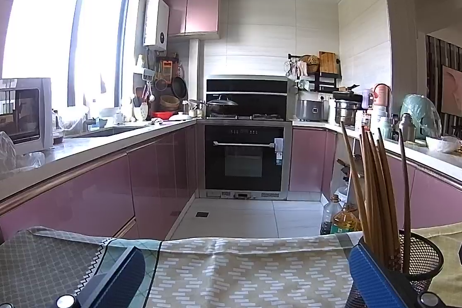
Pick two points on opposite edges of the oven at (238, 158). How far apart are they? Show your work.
Real size ≈ 88.3 cm
Edge pixels: (199, 157), (289, 160)
Apparent size = √((289 − 199)² + (160 − 157)²) = 90 px
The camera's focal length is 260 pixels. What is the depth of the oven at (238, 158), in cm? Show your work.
Depth = focal length × real size ÷ apparent size = 260 × 88.3 ÷ 90 = 255.1 cm
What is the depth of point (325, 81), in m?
2.751
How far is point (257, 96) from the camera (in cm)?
270.6
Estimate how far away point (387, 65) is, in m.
1.622
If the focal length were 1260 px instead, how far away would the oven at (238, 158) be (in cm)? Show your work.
Depth = focal length × real size ÷ apparent size = 1260 × 88.3 ÷ 90 = 1236.2 cm
